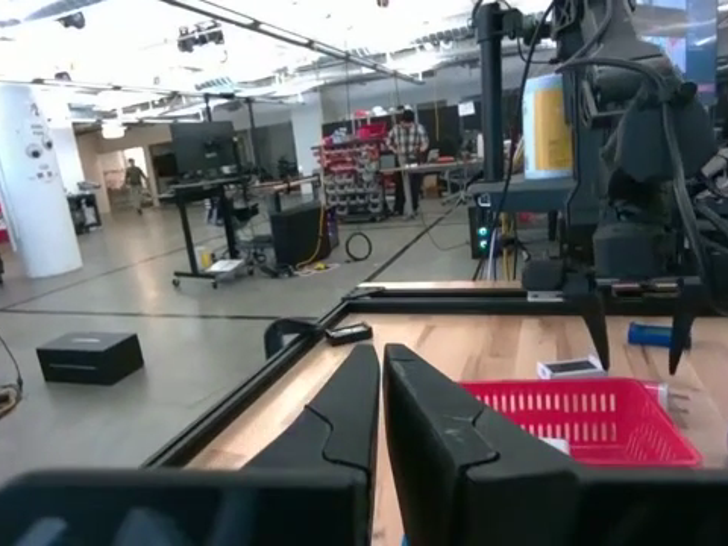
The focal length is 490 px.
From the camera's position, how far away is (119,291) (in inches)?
173.04

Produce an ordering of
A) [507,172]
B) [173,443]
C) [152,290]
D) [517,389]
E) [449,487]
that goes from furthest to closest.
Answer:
1. [152,290]
2. [507,172]
3. [173,443]
4. [517,389]
5. [449,487]

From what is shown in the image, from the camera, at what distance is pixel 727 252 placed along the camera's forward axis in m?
0.391

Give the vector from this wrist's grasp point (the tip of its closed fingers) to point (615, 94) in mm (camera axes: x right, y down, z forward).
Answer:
(214, -175, 329)

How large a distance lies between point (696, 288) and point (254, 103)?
17.442ft

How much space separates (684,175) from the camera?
371mm

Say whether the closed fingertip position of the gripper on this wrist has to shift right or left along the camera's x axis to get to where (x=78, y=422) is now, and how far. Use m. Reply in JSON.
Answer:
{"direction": "left", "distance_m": 1.364}

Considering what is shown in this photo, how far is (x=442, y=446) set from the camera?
0.217ft

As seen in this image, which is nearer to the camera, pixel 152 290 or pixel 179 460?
pixel 179 460

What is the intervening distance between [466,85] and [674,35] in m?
4.279

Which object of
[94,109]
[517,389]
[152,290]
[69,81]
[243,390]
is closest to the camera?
[517,389]

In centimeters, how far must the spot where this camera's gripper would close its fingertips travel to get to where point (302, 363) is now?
54.7

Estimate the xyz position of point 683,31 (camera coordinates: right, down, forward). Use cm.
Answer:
(75.7, -57.5, 120.7)

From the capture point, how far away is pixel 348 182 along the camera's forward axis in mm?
5294

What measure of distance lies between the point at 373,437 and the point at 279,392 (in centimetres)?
52.8

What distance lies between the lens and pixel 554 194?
95.8 centimetres

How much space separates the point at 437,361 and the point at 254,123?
5065 millimetres

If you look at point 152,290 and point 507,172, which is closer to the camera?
point 507,172

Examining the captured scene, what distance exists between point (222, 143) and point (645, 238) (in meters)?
3.749

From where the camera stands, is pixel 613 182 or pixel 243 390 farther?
pixel 243 390

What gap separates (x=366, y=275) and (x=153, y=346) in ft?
5.626

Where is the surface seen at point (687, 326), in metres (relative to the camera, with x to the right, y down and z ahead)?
(0.272, 0.046, 0.426)

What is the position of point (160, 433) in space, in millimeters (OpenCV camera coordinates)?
(-884, 692, 2064)

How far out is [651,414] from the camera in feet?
1.200

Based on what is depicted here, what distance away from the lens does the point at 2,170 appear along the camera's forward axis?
4556mm

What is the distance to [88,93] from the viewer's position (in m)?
5.025

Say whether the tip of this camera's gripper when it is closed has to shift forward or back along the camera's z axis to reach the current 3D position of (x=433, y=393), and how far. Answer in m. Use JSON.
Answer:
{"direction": "back", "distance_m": 0.030}
